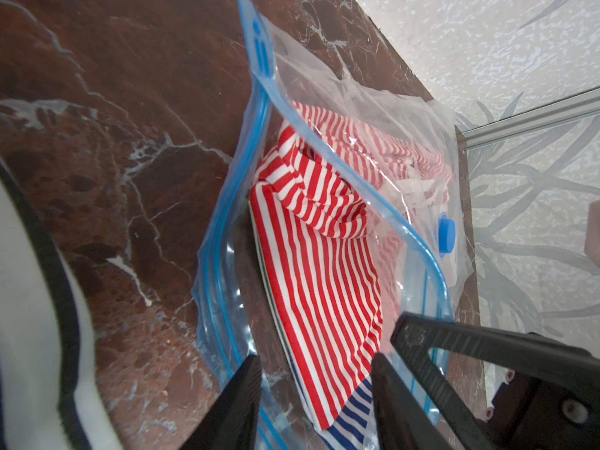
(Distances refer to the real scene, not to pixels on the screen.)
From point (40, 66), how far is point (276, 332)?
0.166 m

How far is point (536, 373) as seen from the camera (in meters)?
0.095

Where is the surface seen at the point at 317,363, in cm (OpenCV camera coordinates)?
(1.2, 8.6, 16.7)

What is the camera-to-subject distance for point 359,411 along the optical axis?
0.174 meters

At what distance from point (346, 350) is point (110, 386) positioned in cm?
13.8

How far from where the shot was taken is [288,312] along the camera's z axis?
0.534ft

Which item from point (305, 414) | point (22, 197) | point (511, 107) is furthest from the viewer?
point (511, 107)

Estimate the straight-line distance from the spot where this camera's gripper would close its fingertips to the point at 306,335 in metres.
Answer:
0.073

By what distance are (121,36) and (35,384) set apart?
140mm

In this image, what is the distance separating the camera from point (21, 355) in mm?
80

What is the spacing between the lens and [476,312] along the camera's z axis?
19.28 inches

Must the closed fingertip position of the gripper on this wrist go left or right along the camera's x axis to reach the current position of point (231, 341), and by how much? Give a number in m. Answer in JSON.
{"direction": "left", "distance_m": 0.045}

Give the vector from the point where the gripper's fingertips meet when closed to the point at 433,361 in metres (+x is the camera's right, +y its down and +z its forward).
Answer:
(0.055, 0.008, 0.017)

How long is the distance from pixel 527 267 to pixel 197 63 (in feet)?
2.133

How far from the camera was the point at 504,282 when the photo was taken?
1.688 ft

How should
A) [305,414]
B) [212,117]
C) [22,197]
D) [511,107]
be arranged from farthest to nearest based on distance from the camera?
[511,107] → [305,414] → [212,117] → [22,197]

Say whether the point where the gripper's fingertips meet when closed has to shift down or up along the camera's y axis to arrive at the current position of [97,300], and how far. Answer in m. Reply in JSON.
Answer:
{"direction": "up", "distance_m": 0.020}

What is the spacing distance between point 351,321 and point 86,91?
201 mm

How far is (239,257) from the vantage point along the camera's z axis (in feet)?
0.516

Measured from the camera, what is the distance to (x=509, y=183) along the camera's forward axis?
0.529 m

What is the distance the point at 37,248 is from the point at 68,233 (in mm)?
24

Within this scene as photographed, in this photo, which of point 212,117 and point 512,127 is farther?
point 512,127

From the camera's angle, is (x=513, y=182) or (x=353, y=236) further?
(x=513, y=182)

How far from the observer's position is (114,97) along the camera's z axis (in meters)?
0.124

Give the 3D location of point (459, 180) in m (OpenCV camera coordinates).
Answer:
(0.325, -0.083, 0.491)

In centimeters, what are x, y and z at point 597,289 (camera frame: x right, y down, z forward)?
(53.2, 10.8, 41.8)

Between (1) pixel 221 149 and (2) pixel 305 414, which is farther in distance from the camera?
(2) pixel 305 414
